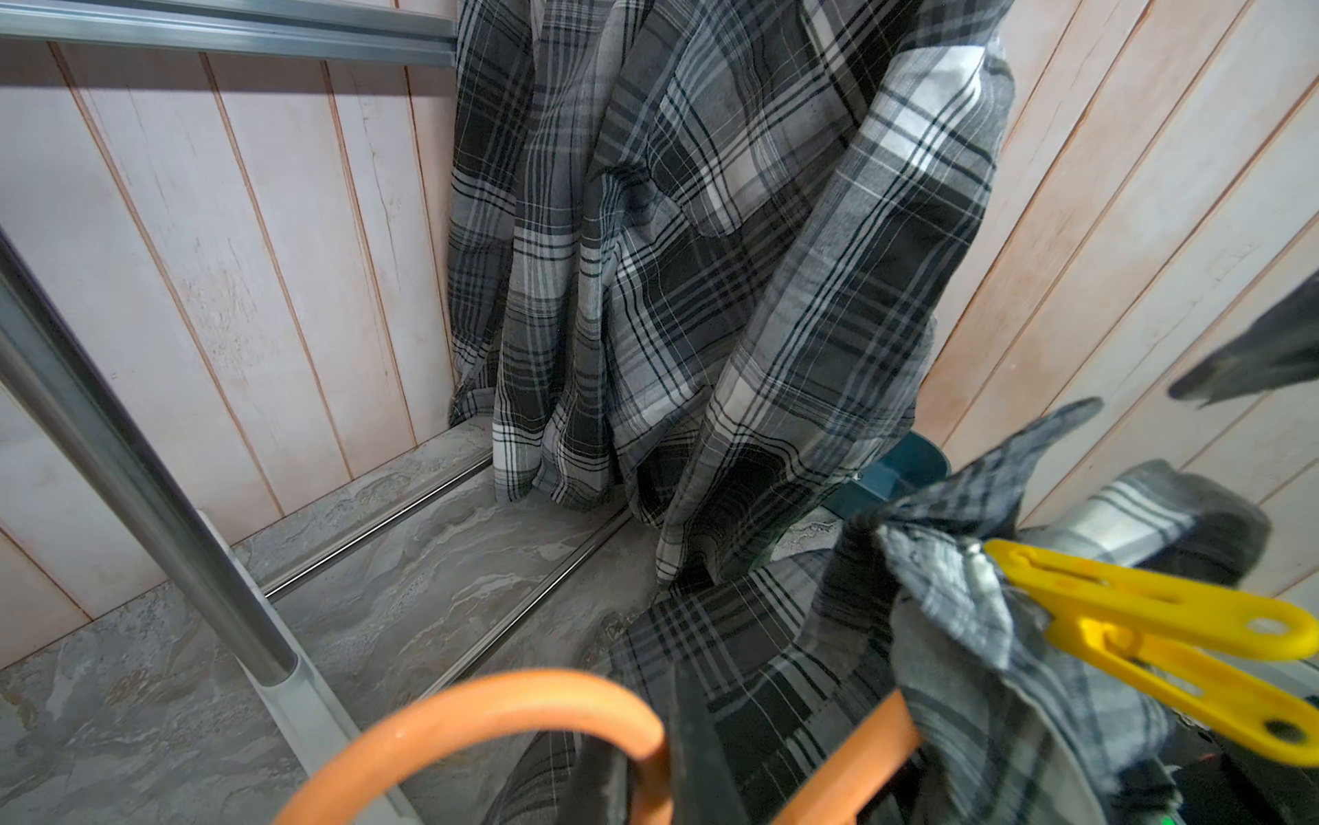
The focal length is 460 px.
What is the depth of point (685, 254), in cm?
31.2
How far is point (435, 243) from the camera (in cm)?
46.6
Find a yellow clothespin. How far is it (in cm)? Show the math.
Location: (1129, 617)
Endpoints: (1135, 687), (1191, 580)
Size in the image = √((1191 - 1135)² + (687 - 580)²) = 121 px
Real size ≈ 2.3 cm
Distance = focal length · real size / size in the image = 460 · 2.3 / 121 = 8.7 cm
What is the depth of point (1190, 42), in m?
0.41
